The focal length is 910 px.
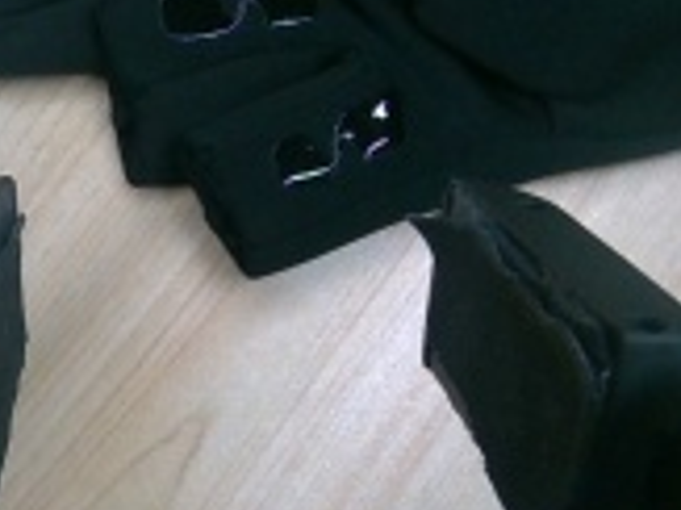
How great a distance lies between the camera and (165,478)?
0.173 m

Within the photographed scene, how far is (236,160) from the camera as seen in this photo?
0.173 meters

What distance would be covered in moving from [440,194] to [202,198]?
0.048 meters

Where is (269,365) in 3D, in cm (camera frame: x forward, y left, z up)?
(18.3, 1.5, -2.2)

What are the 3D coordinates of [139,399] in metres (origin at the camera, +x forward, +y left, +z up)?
(0.174, 0.040, -0.028)

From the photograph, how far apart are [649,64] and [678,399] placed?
0.450 ft

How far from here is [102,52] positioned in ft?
0.563

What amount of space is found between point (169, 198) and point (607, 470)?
11.8 cm

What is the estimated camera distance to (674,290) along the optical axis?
212mm

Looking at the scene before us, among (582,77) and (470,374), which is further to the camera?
(582,77)

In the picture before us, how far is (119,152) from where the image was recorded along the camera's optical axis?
178 mm

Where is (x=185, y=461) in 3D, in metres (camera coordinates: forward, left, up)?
(0.175, 0.031, -0.041)

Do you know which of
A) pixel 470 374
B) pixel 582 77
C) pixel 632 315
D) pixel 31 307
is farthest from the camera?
pixel 582 77

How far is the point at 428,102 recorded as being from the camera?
18.6cm

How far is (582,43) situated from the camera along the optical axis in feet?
0.651

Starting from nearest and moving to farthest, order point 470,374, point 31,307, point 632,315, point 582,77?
point 632,315
point 470,374
point 31,307
point 582,77

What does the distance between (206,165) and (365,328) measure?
4.8 centimetres

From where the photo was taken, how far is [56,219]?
0.572 feet

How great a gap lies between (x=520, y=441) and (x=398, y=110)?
102mm

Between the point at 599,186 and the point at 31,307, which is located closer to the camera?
the point at 31,307

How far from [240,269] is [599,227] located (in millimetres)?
81

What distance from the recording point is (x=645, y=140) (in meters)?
0.204

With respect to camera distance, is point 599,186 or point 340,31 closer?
point 340,31
